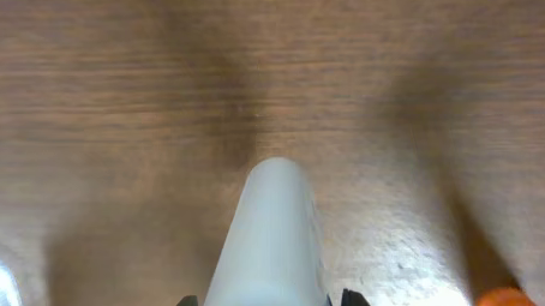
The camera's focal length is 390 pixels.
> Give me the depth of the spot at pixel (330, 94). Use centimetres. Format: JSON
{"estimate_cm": 18.8}
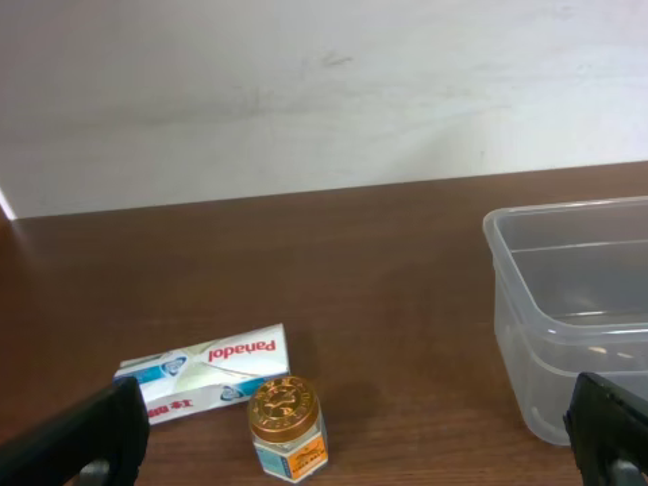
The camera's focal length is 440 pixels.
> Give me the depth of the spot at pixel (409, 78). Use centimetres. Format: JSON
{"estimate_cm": 55.2}
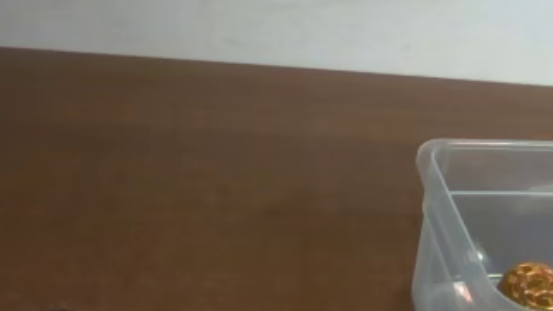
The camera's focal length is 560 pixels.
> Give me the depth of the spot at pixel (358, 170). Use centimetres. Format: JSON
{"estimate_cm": 45.2}
